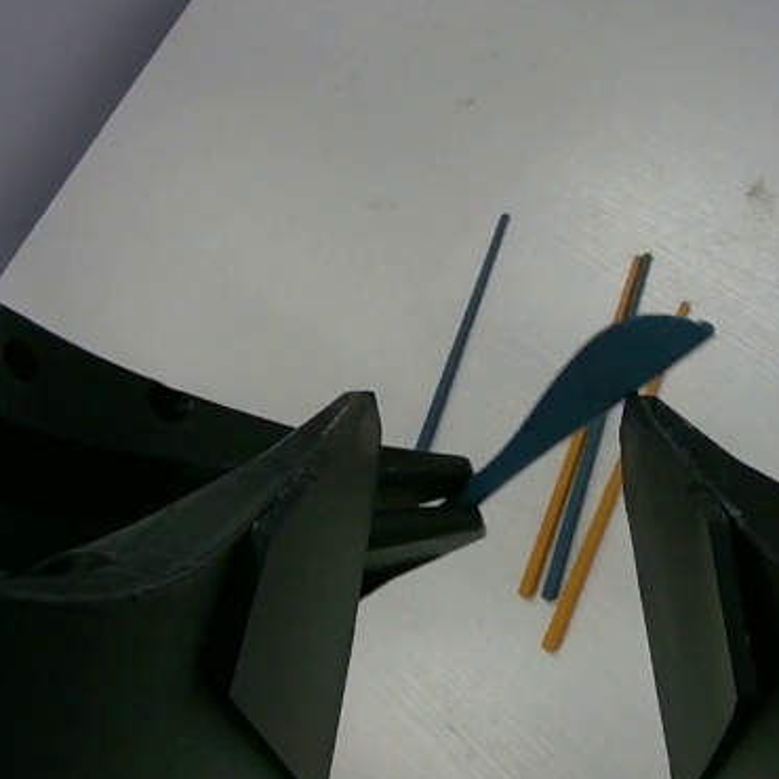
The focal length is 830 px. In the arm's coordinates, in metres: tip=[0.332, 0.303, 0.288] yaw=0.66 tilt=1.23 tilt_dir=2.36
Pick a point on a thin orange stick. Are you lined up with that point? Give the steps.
Thin orange stick: at (603, 514)
Where the gripper would land, going straight down: (718, 527)
Gap right in the image ≈ -0.056 m
Gap up in the image ≈ 0.008 m
Image right, in the arm's axes = (cos(yaw), sin(yaw)) = (cos(0.66), sin(0.66)) = (0.790, 0.613)
Image up, in the arm's axes = (-sin(yaw), cos(yaw)) = (-0.613, 0.790)
Move = gap right · image right + gap up · image up = -0.056 · (0.790, 0.613) + 0.008 · (-0.613, 0.790) = (-0.049, -0.028) m
Target = tip + move = (0.332, 0.303) + (-0.049, -0.028) = (0.283, 0.275) m
Length of the move = √((-0.049)² + (-0.028)²) = 0.056 m
Lined up (within 0.02 m)? 0.056 ≥ 0.02, so no
